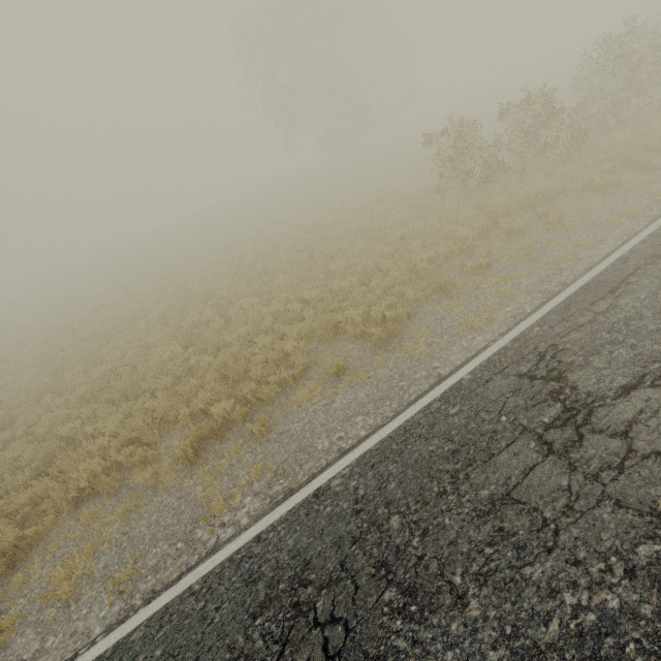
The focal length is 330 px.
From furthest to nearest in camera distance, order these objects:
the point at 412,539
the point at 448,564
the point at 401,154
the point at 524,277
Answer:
the point at 401,154 → the point at 524,277 → the point at 412,539 → the point at 448,564

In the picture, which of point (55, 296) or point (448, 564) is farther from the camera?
point (55, 296)

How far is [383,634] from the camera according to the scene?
320 cm

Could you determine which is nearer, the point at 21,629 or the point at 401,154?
the point at 21,629

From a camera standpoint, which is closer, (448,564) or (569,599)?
(569,599)

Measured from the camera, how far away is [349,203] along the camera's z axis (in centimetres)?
1770

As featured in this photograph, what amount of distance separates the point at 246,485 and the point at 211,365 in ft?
14.5

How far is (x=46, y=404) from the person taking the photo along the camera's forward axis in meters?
10.8

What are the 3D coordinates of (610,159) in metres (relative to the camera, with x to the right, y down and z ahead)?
(9.06, -5.52, 10.68)

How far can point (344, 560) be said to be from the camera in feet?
12.7

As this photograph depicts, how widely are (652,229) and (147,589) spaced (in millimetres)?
11355

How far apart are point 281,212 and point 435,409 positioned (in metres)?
19.6

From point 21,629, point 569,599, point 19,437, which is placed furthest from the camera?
point 19,437

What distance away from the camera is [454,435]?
471cm

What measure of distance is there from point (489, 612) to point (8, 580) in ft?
24.8

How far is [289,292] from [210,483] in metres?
6.52

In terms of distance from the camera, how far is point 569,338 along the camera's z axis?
17.8 ft

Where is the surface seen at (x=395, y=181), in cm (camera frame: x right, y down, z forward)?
(375, -868, 1922)

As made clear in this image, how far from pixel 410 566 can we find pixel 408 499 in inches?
29.4

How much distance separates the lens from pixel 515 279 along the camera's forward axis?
25.0 ft

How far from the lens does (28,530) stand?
19.5 feet

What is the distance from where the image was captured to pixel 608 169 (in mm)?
10344
